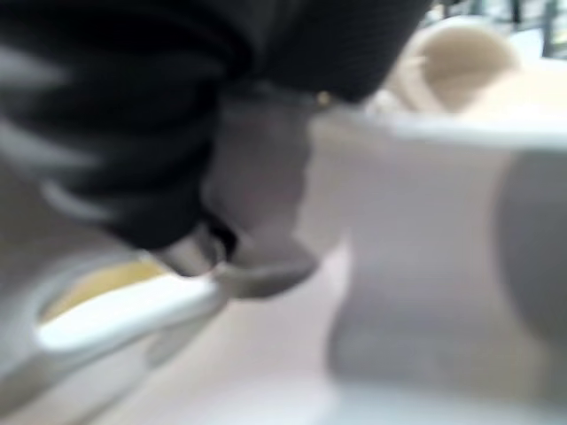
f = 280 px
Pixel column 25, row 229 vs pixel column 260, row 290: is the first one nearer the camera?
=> Yes
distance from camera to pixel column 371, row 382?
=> 9.3 cm
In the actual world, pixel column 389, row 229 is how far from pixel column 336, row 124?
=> 3.5 cm
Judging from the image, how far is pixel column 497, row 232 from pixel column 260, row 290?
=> 7.6 cm
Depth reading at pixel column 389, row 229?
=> 8.4 cm
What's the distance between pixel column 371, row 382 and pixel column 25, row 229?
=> 11.0 cm
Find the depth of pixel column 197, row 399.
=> 9.7 cm
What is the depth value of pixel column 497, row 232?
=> 7.4 cm
